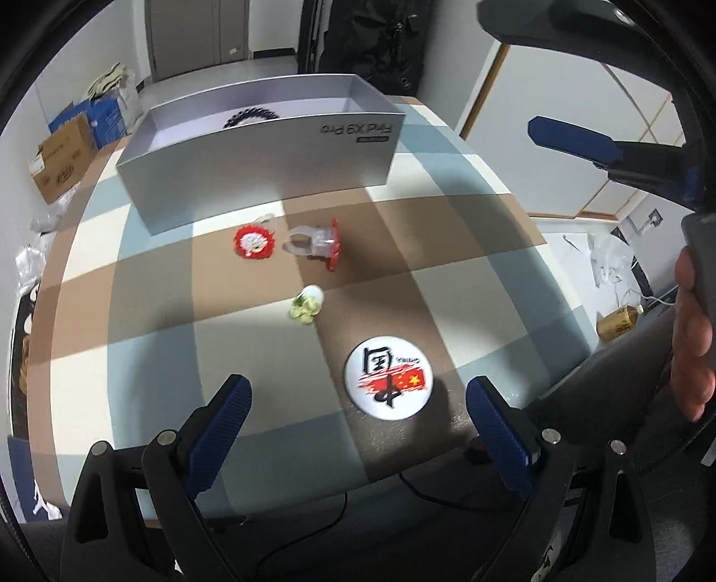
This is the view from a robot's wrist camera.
Locate a round badge and estimate the distance from the camera (cm).

(388,377), 12 centimetres

Locate a checkered tablecloth with one point.

(157,340)

Say how far the spot at (132,318) is from the spot at (268,285). (Unit: cm) Round it.

about 9 centimetres

